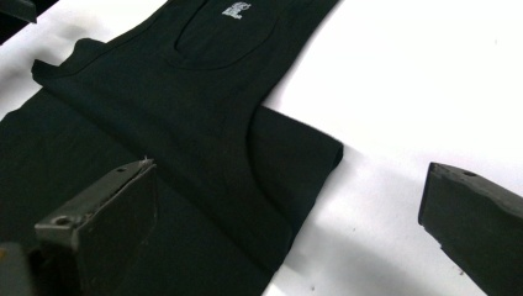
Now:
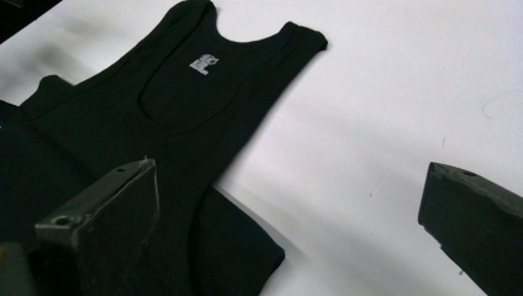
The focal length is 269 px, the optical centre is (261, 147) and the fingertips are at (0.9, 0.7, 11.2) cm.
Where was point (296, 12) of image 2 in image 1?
out of view
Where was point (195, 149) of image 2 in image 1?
[239, 77]
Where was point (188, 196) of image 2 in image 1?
[238, 114]
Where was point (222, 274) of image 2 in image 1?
[282, 173]
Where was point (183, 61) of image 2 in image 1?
[215, 10]
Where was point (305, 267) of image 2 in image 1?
[364, 163]
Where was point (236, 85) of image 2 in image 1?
[272, 22]
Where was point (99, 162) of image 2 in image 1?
[144, 97]
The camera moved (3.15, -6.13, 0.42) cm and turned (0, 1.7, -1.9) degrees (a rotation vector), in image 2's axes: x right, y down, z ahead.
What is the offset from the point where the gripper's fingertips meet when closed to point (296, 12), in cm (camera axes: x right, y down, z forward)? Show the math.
In image 1: out of view, so can't triangulate
Estimated depth ≈ 28.5 cm
Right of the camera = (x - centre x) * depth / focal length = (296 - 261) * 28.5 / 269 = 3.7 cm
Down from the camera = (y - centre y) * depth / focal length = (12 - 147) * 28.5 / 269 = -14.3 cm
Offset = (right, down, depth) - fingertips = (3.7, -14.3, 28.5) - (0.9, 0.7, 11.2) = (2.8, -15.0, 17.3) cm
If I closed now, would that point be between the fingertips? no
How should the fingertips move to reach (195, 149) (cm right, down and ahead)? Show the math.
In image 1: (239, 77)
Lens distortion: small
Without the rotation = (239, 77) rotated by (0, -1.7, 1.9) degrees = (233, 76)
Disparity in y = 76 - 149 = -73 px
Pixels from centre = 76 - 147 = -71 px
Depth = (focal length * move down - pixels from centre * move ahead) / disparity = (269 * (-6.13) - (-71) * 0.42) / (-73) = (-1648.97 - (-29.82)) / (-73) = -1619.15 / (-73) = 22.2 cm
Right of the camera = (x - centre x) * depth / focal length = (195 - 261) * 22.2 / 269 = -5.4 cm
Down from the camera = (y - centre y) * depth / focal length = (149 - 147) * 22.2 / 269 = 0.2 cm
Offset = (right, down, depth) - fingertips = (-5.4, 0.2, 22.2) - (0.9, 0.7, 11.2) = (-6.3, -0.5, 11.0) cm
If I closed now, would that point be between the fingertips? no
